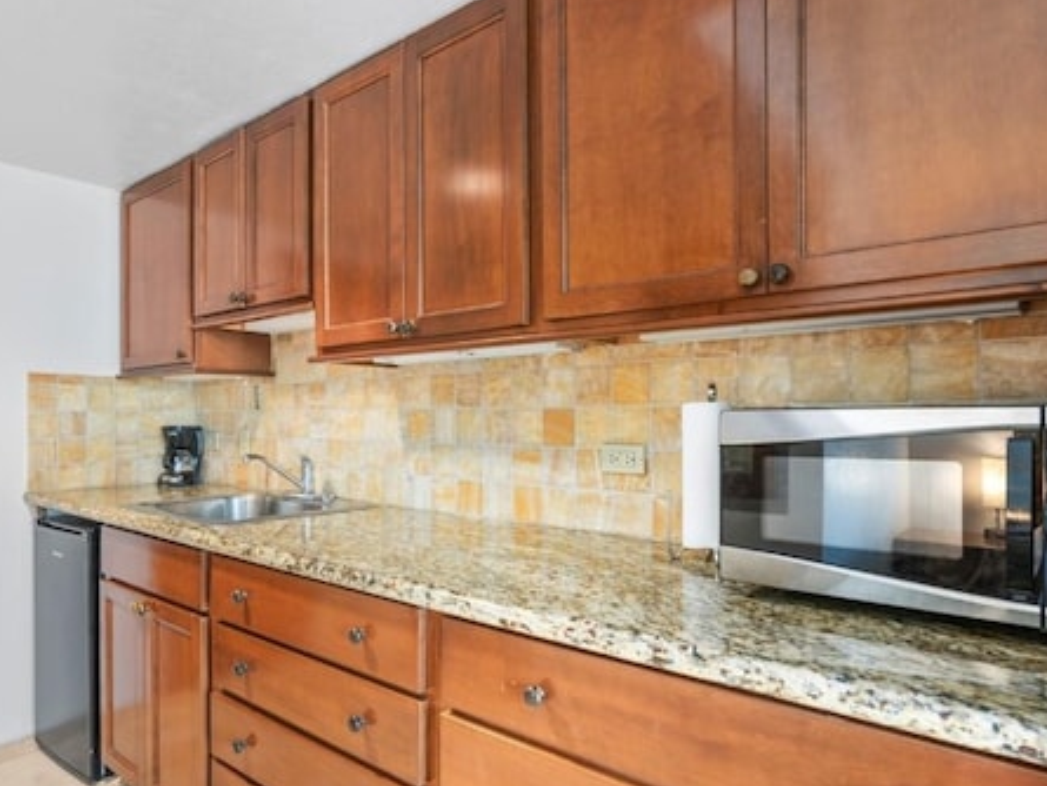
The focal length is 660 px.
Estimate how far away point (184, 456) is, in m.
2.892
